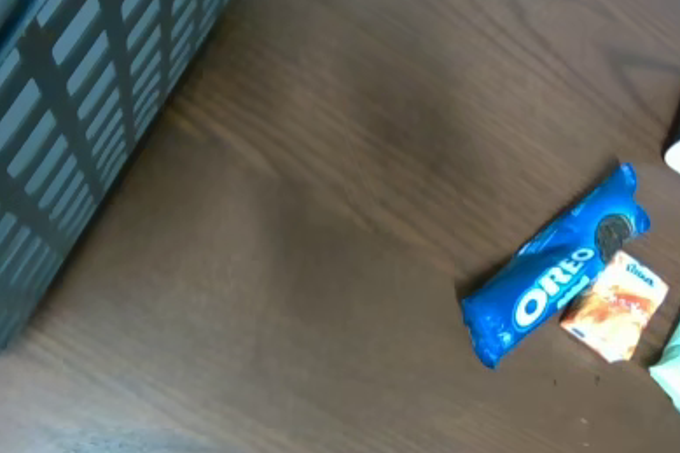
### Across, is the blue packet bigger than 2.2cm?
Yes.

